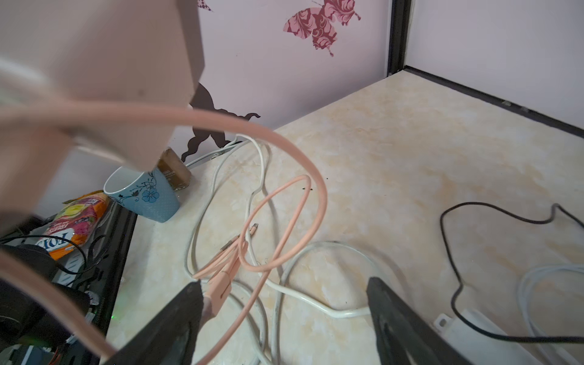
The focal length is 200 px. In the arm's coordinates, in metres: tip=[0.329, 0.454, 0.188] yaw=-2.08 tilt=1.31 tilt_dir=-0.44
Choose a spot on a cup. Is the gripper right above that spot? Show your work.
Cup: at (143, 192)
Going straight down, the gripper lands at: (323, 357)
Gap right in the image: about -0.258 m
Gap up in the image: about 0.197 m
Image right, in the arm's axes = (cos(yaw), sin(yaw)) = (cos(-2.08), sin(-2.08)) = (-0.487, -0.873)
Image up, in the arm's axes = (-sin(yaw), cos(yaw)) = (0.873, -0.487)
Move = gap right * image right + gap up * image up = -0.258 * (-0.487, -0.873) + 0.197 * (0.873, -0.487) = (0.298, 0.129) m
Goal = tip + move = (0.329, 0.454) + (0.298, 0.129) = (0.627, 0.583) m
Length of the move = sqrt(0.298^2 + 0.129^2) = 0.325 m
Lined up (within 0.02 m)? 0.325 >= 0.02, so no
